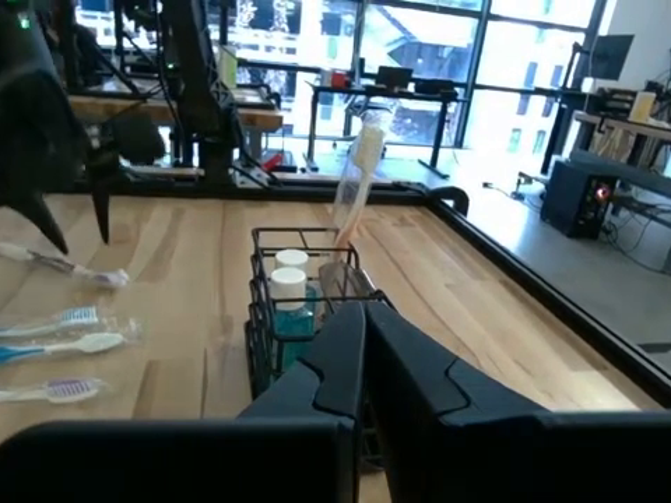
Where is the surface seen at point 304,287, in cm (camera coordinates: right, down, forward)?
(-2.0, 2.2, 28.2)

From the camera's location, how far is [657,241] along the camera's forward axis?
3.029 m

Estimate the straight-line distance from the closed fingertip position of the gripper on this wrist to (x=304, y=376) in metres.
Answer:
0.042

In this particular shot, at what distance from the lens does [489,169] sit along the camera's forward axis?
4.500 meters

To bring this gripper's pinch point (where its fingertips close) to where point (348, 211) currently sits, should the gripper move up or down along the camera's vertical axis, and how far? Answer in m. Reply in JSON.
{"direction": "up", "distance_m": 0.045}

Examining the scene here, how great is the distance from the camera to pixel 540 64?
14.965 feet

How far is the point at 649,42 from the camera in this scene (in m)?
3.725

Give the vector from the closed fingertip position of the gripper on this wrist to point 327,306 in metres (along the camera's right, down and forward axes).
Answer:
(-0.014, 0.020, 0.202)

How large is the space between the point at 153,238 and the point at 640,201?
11.436 ft

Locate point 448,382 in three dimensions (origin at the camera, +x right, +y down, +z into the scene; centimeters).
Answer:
(1.7, 1.9, 6.8)

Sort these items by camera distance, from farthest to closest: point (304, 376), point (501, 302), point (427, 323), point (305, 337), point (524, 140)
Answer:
point (524, 140) → point (501, 302) → point (427, 323) → point (305, 337) → point (304, 376)

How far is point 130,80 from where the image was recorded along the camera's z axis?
180.2 centimetres

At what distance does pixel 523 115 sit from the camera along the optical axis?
4.661 metres

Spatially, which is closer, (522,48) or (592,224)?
(592,224)

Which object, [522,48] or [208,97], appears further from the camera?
[522,48]

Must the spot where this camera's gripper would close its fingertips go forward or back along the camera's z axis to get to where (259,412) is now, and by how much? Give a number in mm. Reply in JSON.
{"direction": "back", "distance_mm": 51}

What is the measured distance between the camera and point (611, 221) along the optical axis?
3206 millimetres

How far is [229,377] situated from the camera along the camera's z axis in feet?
1.139

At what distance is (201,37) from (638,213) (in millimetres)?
3256

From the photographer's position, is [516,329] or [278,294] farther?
[516,329]

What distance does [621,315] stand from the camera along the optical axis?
2.207m

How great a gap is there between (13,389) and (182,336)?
12.3 cm

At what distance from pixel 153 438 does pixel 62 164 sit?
1.200 feet

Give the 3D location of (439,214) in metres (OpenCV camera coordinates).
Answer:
(0.172, -0.061, 0.756)

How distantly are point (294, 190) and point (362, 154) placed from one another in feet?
1.501

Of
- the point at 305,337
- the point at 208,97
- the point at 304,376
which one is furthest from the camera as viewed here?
the point at 208,97

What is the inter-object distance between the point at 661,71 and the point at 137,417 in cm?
446.7
